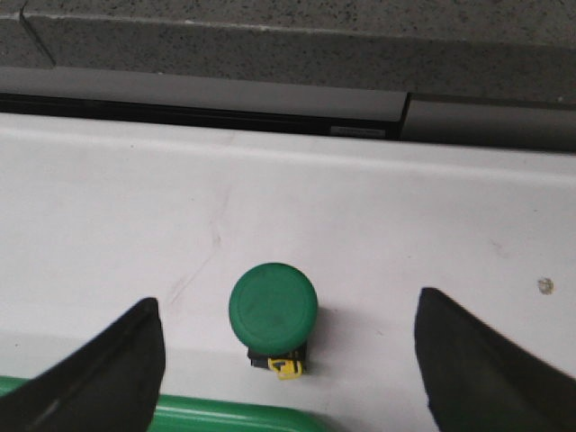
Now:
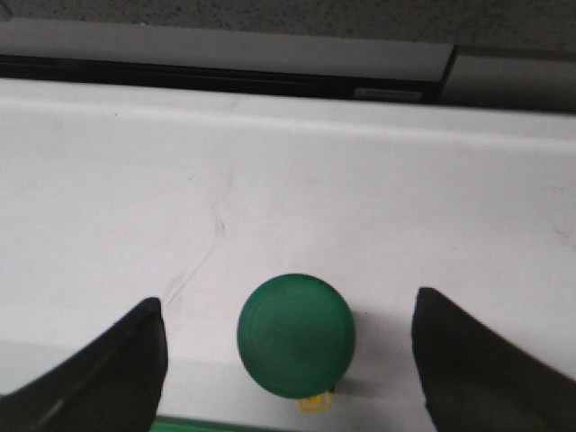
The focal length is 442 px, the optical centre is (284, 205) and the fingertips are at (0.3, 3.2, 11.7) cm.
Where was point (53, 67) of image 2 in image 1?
[82, 106]
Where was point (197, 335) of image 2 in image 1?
[195, 328]
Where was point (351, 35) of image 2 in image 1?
[323, 84]
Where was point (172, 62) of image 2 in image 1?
[181, 103]
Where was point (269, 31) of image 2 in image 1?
[260, 80]
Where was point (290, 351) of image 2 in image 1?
[268, 318]
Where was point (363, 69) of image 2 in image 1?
[336, 111]
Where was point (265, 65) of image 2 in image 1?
[257, 106]
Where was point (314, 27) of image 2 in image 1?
[295, 78]
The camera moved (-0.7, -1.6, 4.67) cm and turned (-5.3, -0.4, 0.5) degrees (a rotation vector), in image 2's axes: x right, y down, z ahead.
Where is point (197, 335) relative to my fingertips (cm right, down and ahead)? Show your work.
Match in image 1: (195, 328)
Lens distortion: small
Without the rotation = (195, 328) rotated by (5.3, 0.4, -0.5) degrees = (201, 286)
Parallax in y = 286 − 335 = -49 px
Pixels from centre = 286 − 205 = 81 px
Depth = (focal length × move down − pixels from centre × move ahead) / parallax = (442 × (-1.6) − 81 × 4.67) / (-49) = (-707.2 − 378.27) / (-49) = -1085.47 / (-49) = 22.2 cm
Right of the camera = (x − centre x) × depth / focal length = (197 − 284) × 22.2 / 442 = -4.4 cm
Down from the camera = (y − centre y) × depth / focal length = (335 − 205) × 22.2 / 442 = 6.5 cm
From the fingertips = (right, down, depth) − fingertips = (-4.4, 6.5, 22.2) − (0.3, 3.2, 11.7) = (-4.7, 3.3, 10.5) cm
Would closing now pinch that exact spot? no
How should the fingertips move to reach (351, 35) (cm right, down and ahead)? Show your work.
Match in image 1: (323, 84)
Lens distortion: small
Without the rotation = (323, 84) rotated by (5.3, 0.4, -0.5) degrees = (326, 38)
Parallax in x = 326 − 351 = -25 px
Pixels from centre = 326 − 284 = 42 px
Depth = (focal length × move right − pixels from centre × move ahead) / parallax = (442 × (-0.7) − 42 × 4.67) / (-25) = (-309.4 − 196.14) / (-25) = -505.54 / (-25) = 20.2 cm
Right of the camera = (x − centre x) × depth / focal length = (351 − 284) × 20.2 / 442 = 3.1 cm
Down from the camera = (y − centre y) × depth / focal length = (35 − 205) × 20.2 / 442 = -7.8 cm
From the fingertips = (right, down, depth) − fingertips = (3.1, -7.8, 20.2) − (0.3, 3.2, 11.7) = (2.8, -11.0, 8.5) cm
Would closing now pinch that exact spot? no
